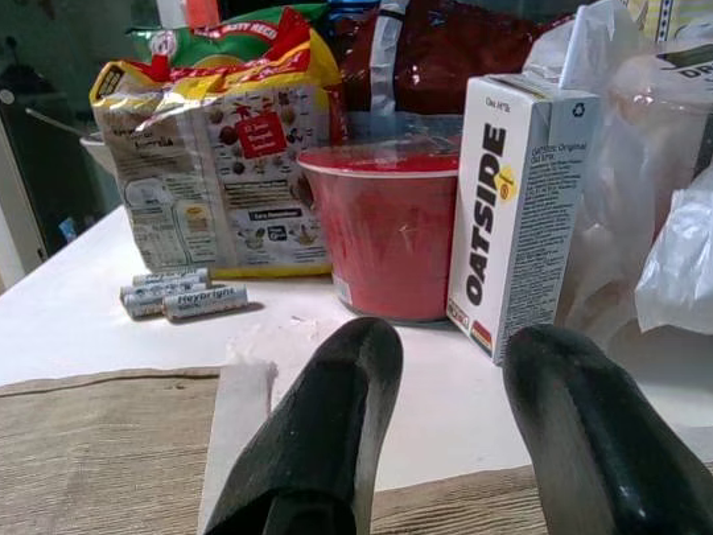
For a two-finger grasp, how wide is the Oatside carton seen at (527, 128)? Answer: That'd be about 5.6 centimetres.
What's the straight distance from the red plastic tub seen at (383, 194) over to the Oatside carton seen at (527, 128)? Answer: Just about 8.6 centimetres.
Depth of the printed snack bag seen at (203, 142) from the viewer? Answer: Depth: 32.9 centimetres.
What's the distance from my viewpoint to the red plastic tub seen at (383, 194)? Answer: That's 26.1 centimetres.
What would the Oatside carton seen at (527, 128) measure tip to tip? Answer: Roughly 12.5 centimetres at its longest.
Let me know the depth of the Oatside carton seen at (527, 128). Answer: Approximately 19.9 centimetres.
